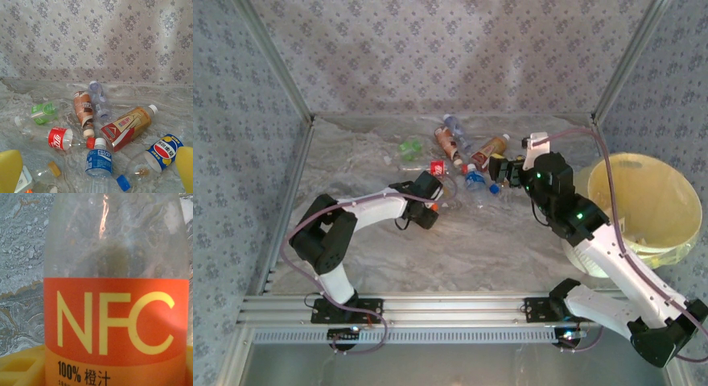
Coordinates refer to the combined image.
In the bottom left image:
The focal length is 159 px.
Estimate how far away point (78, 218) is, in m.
0.097
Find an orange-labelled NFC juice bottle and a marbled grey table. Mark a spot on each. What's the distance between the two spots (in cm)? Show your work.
Orange-labelled NFC juice bottle: at (116, 314), depth ~ 4.9 cm
Marbled grey table: at (9, 274), depth ~ 11.1 cm
Difference in the image plane ~ 7.6 cm
Depth difference = 11.1 - 4.9 = 6.2 cm
Total distance = sqrt(difference in the image plane**2 + depth difference**2) = sqrt(7.6**2 + 6.2**2) = 9.8 cm
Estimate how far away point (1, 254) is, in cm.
10.9
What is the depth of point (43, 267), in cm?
10.6
